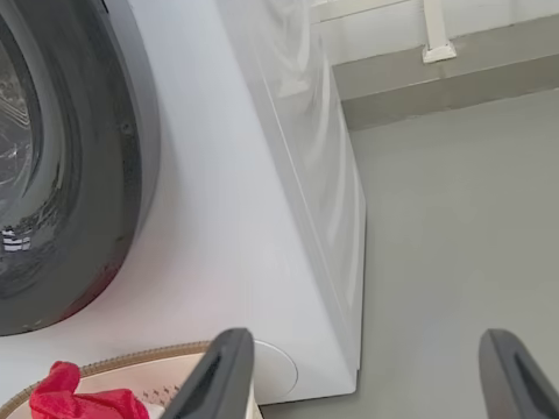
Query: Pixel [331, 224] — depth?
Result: ~25.3 inches
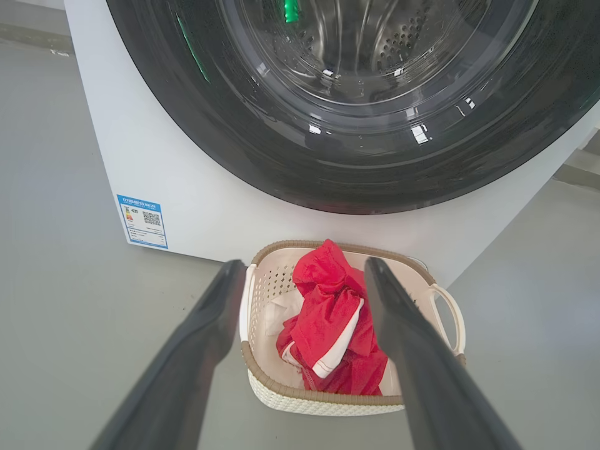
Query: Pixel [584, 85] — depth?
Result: ~10.0 inches
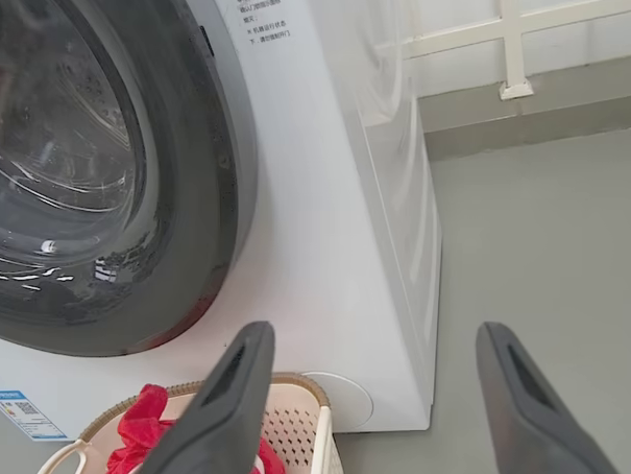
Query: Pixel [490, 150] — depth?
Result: ~43.5 inches
